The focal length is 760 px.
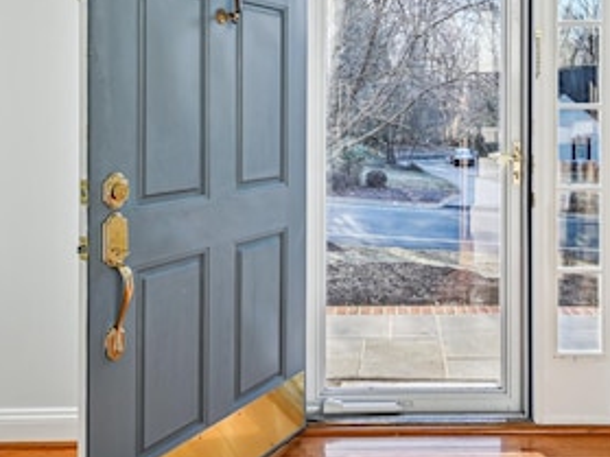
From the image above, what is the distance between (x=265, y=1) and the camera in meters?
2.72

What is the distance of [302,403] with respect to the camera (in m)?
3.12

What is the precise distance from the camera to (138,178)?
228 cm

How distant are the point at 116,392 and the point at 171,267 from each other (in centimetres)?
38

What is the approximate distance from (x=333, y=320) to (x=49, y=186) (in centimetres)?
124

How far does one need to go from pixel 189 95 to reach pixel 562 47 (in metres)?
1.47

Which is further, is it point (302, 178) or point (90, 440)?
point (302, 178)

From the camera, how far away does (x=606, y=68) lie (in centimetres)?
282

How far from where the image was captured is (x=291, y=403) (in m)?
3.04

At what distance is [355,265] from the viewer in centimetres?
328

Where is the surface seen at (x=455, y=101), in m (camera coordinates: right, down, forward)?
(0.63, -0.53, 3.12)

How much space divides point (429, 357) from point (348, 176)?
0.85 meters

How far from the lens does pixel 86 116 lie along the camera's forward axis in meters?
2.10

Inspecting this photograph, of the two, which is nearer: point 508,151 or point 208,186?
point 208,186

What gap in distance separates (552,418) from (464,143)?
3.80 feet

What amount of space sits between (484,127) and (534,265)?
0.61 m

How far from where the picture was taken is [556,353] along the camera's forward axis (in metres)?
3.01

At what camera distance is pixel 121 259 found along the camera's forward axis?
222 centimetres

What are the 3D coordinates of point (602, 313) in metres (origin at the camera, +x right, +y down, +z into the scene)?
(1.18, 0.34, 2.96)

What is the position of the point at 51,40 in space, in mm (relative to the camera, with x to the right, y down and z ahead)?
(-948, -720, 2988)

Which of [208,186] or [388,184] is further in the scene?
[388,184]
